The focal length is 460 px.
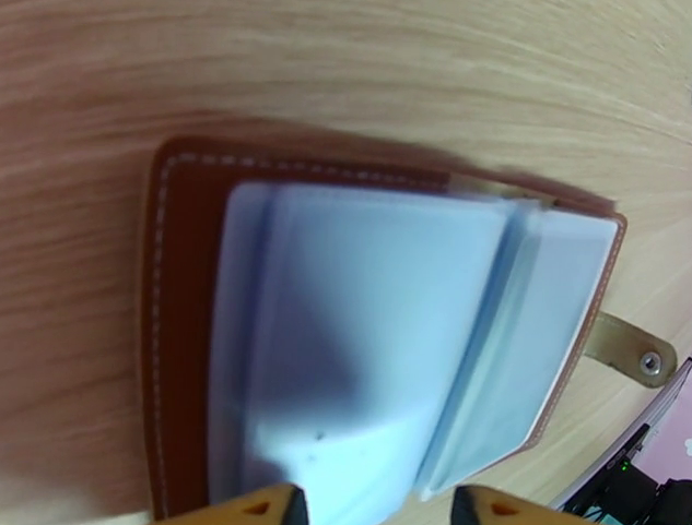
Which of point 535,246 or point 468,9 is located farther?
point 535,246

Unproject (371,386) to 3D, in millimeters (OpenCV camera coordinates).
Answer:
(5, 25, 91)

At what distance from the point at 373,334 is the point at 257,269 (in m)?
0.028

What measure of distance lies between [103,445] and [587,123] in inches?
5.83

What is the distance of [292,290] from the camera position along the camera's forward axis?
72mm

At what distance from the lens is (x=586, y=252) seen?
12.7cm

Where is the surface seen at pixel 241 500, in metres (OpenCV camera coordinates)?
(-0.021, 0.045, 0.078)

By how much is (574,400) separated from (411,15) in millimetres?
209

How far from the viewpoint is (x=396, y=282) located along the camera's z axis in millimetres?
83

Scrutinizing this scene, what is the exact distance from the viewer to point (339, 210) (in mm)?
71

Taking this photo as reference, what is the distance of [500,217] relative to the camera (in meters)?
0.094

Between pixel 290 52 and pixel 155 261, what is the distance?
0.038 meters

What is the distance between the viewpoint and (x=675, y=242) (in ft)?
0.717

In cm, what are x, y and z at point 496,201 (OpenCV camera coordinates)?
(3.3, -1.3, 9.6)

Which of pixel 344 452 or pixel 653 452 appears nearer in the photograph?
pixel 344 452

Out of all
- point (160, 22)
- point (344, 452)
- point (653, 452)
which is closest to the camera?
point (160, 22)

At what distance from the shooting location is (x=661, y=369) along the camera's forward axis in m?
0.149

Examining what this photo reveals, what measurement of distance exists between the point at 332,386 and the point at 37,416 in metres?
0.058

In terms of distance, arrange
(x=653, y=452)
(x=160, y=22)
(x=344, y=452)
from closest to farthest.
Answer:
(x=160, y=22)
(x=344, y=452)
(x=653, y=452)

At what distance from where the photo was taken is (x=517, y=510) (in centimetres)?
7.2

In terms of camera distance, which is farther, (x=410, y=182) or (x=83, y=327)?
(x=410, y=182)

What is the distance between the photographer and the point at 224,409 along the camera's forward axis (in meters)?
0.076

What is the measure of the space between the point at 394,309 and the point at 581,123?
82 mm
